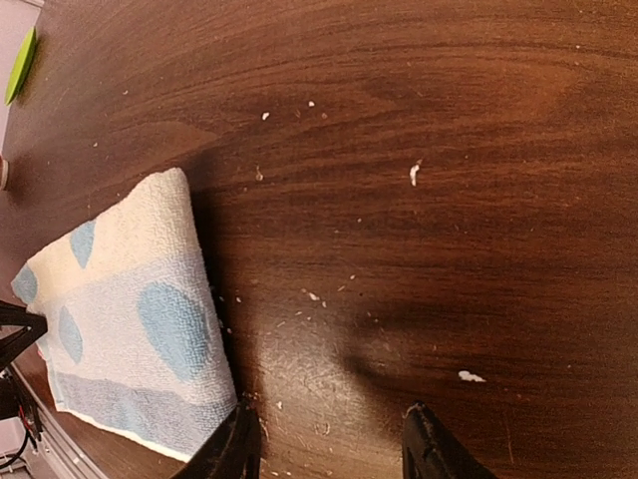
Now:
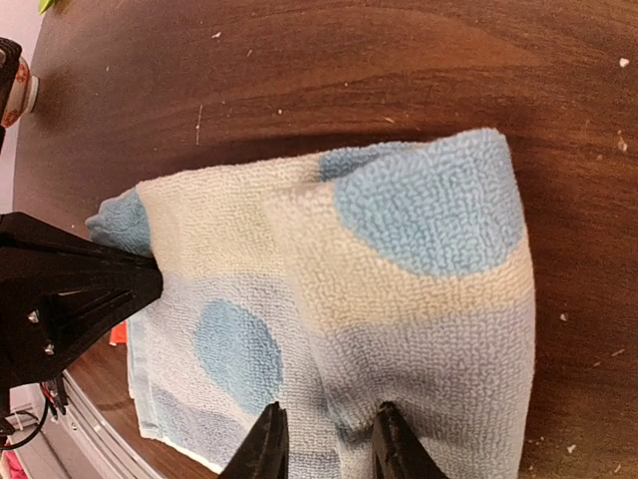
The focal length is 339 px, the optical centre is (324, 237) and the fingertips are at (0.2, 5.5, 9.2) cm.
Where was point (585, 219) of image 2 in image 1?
[239, 232]
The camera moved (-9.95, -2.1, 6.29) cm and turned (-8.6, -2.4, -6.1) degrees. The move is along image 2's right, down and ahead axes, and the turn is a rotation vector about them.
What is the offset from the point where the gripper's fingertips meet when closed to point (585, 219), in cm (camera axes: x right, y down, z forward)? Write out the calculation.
In image 1: (239, 232)
Lens distortion: too large to triangulate
Estimated depth ≈ 7.3 cm
Right of the camera ≈ 7.2 cm
Down from the camera ≈ -0.5 cm
From the fingertips = (right, down, depth) - fingertips = (7.2, -0.5, 7.3) - (0.2, 5.5, 9.2) = (7.0, -6.0, -1.9) cm
Would the fingertips close on that exact spot? no
